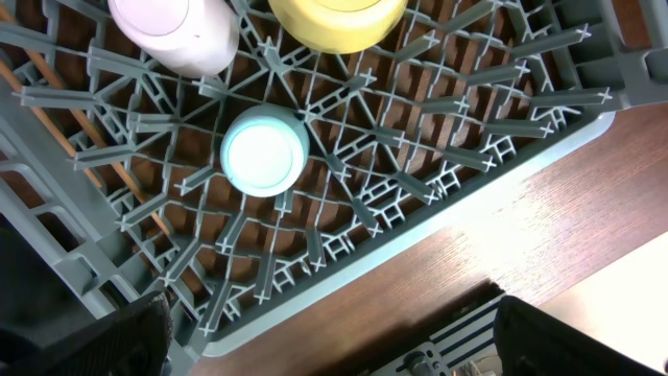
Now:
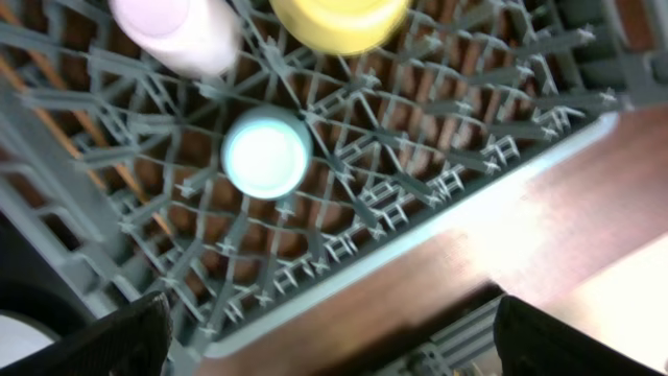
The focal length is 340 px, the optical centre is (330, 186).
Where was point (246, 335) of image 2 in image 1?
[244, 334]
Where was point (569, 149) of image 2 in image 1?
[566, 148]
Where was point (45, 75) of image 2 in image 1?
[43, 75]
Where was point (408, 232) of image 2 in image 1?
[405, 231]
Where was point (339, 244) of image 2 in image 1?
[337, 243]
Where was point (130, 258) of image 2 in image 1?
[129, 258]
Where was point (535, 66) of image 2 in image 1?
[533, 65]
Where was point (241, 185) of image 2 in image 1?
[238, 184]
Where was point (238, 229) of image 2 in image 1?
[235, 228]
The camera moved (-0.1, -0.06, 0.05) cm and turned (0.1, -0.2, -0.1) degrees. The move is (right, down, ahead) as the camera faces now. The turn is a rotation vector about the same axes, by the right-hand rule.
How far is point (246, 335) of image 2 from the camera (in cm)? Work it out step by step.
Match in image 1: (244, 334)
Lens distortion: small
Without the rotation = (244, 334) rotated by (-0.1, 0.2, 0.1) degrees = (245, 334)
Disparity in x = 245 − 246 = -1 px, too small to triangulate
Depth ≈ 35.3 cm
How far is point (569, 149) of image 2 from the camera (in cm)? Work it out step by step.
Match in image 1: (566, 148)
Lens distortion: small
Without the rotation = (566, 148) rotated by (-0.1, 0.2, 0.1) degrees = (568, 149)
Disparity in x = 568 − 569 = -1 px, too small to triangulate
Depth ≈ 33.9 cm
